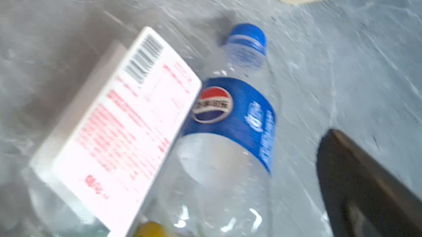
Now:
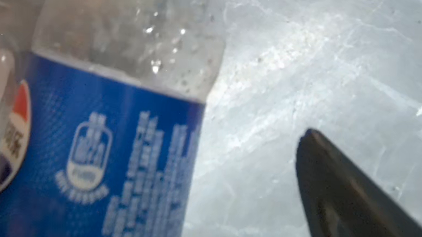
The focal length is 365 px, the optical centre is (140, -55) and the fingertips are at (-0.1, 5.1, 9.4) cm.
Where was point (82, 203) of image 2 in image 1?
[255, 130]
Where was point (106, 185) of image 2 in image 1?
[261, 128]
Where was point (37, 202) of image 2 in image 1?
[240, 124]
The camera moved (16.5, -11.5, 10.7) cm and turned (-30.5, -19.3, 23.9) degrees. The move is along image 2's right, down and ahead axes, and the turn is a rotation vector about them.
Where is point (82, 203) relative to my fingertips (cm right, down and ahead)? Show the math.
Same point in image 1: (255, 130)
Lens distortion: small
Corrected for the turn = (255, 130) rotated by (30.5, 19.3, -23.9) degrees = (429, -156)
Parallax in y = -156 - 203 = -359 px
Pixels from centre = -156 - (-55) = -101 px
Depth = (focal length * move down - pixels from centre * move ahead) / parallax = (365 * (-11.5) - (-101) * 10.7) / (-359) = (-4197.5 - (-1080.7)) / (-359) = -3116.8 / (-359) = 8.7 cm
Right of the camera ~ -1.4 cm
Down from the camera ~ 5.8 cm
From the fingertips = (right, down, depth) - fingertips = (-1.4, 5.8, 8.7) - (-0.1, 5.1, 9.4) = (-1.3, 0.7, -0.7) cm
Would the fingertips close on that exact spot? yes
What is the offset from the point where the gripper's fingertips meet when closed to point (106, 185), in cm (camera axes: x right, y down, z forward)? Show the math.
Same point in image 1: (261, 128)
Lens distortion: small
Corrected for the turn = (261, 128) rotated by (30.5, 19.3, -23.9) degrees = (437, -160)
Parallax in y = -160 - 185 = -345 px
Pixels from centre = -160 - (-55) = -105 px
Depth = (focal length * move down - pixels from centre * move ahead) / parallax = (365 * (-11.5) - (-105) * 10.7) / (-345) = (-4197.5 - (-1123.5)) / (-345) = -3074 / (-345) = 8.9 cm
Right of the camera ~ -0.8 cm
Down from the camera ~ 5.5 cm
From the fingertips = (right, down, depth) - fingertips = (-0.8, 5.5, 8.9) - (-0.1, 5.1, 9.4) = (-0.7, 0.4, -0.5) cm
Would the fingertips close on that exact spot? yes
